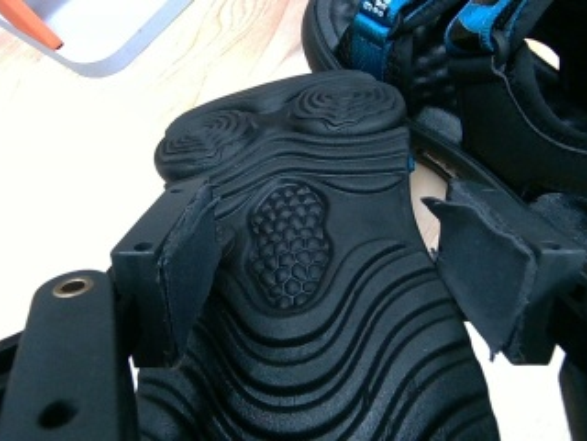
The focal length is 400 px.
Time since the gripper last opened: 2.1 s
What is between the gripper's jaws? An upside-down sandal
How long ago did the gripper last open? The gripper last opened 2.1 s ago.
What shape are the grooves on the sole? Wavy, curved lines
How far away from the viewer does the spot at pixel <155, 188> sit? Give it in cm. 19.8 centimetres
Please tell me the depth of the upturned sandal located at <318, 276> as seen from the camera. Give it in cm. 10.3 centimetres
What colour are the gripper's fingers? The gripper's fingers are black.
